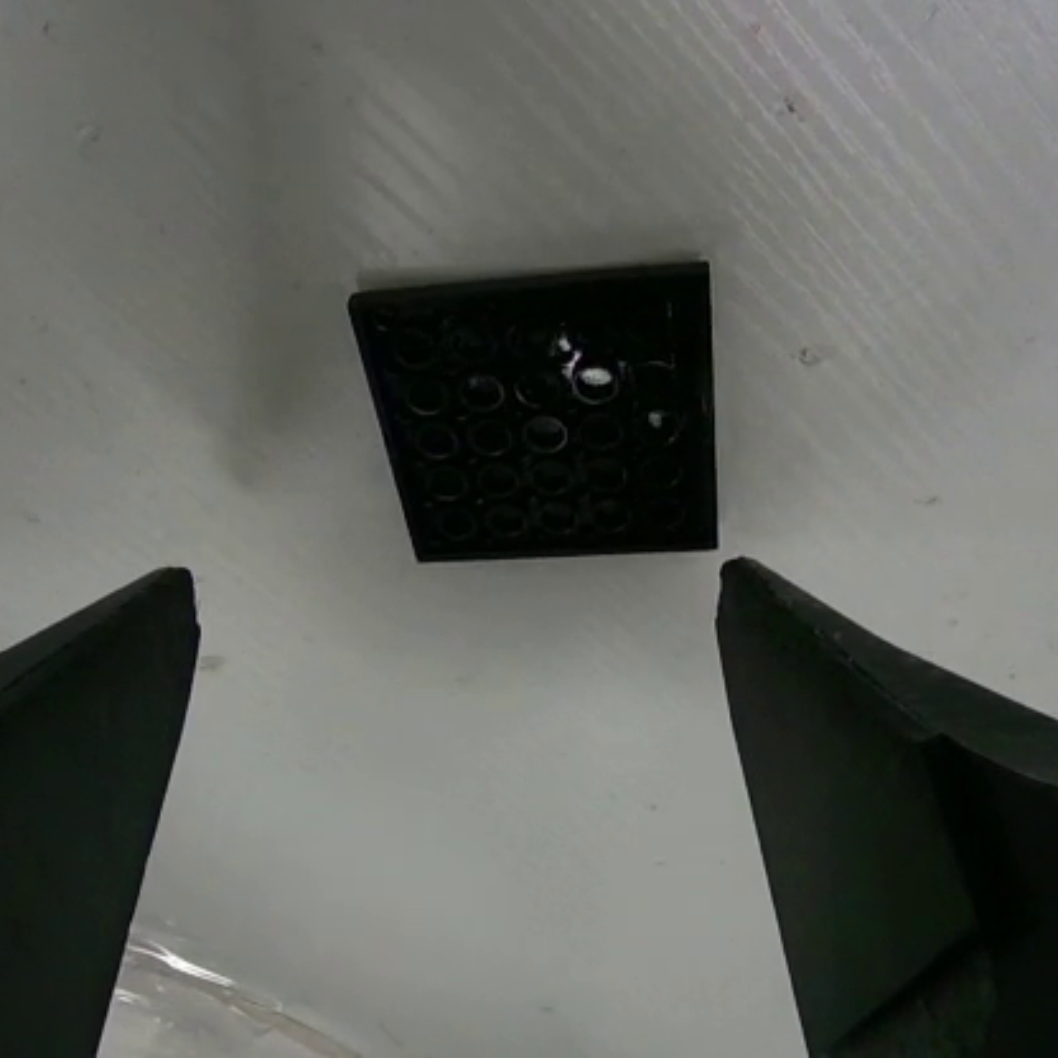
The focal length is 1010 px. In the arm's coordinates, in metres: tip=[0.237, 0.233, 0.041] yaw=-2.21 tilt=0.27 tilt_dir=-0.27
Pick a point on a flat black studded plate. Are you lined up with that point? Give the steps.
Flat black studded plate: pixel (540, 408)
Going straight down, the gripper lands at: (465, 534)
Offset right in the image ≈ 0.012 m
Offset up in the image ≈ 0.025 m
Image right, in the arm's axes = (cos(yaw), sin(yaw)) = (cos(-2.21), sin(-2.21)) = (-0.597, -0.803)
Image up, in the arm's axes = (-sin(yaw), cos(yaw)) = (0.803, -0.597)
Move = offset right × image right + offset up × image up = 0.012 × (-0.597, -0.803) + 0.025 × (0.803, -0.597) = (0.013, -0.025) m
Target = tip + move = (0.237, 0.233) + (0.013, -0.025) = (0.250, 0.208) m
Distance to move = √(0.013² + (-0.025)²) = 0.028 m
Lined up (within 0.02 m)? 0.028 ≥ 0.02, so no
